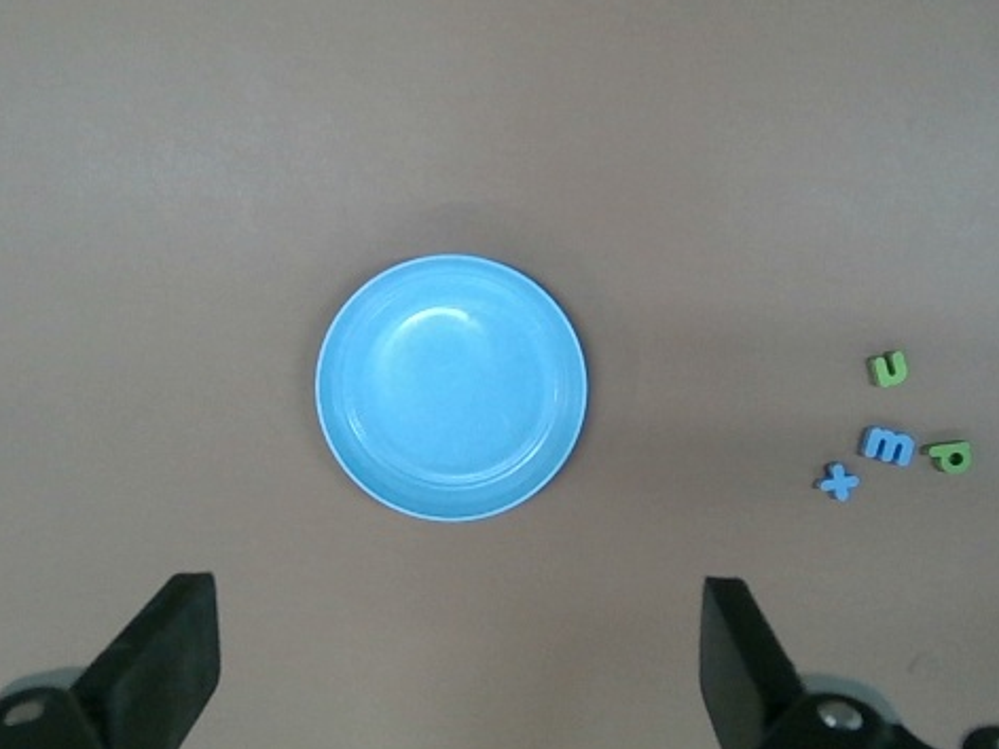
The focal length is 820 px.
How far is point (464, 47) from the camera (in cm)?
61.0
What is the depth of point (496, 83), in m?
0.613
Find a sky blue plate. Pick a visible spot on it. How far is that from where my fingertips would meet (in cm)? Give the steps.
Where the fingertips would meet: at (458, 623), depth ≈ 16.4 cm
Sky blue plate: at (449, 373), depth ≈ 62.5 cm
Forward = object depth - fingertip depth = 62.5 - 16.4 = 46.1 cm
Right of the fingertips ≈ -3.6 cm
Down from the fingertips ≈ -1.7 cm
Distance = √(forward² + right² + down²) = √(46.1² + (-3.6)² + (-1.7)²) = 46.3 cm
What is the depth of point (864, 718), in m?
0.103
